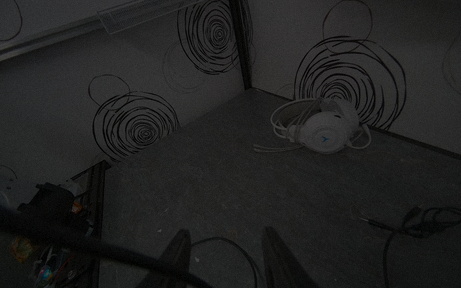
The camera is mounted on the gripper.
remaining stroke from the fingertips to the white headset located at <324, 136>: 10.7 inches
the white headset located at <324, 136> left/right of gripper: right
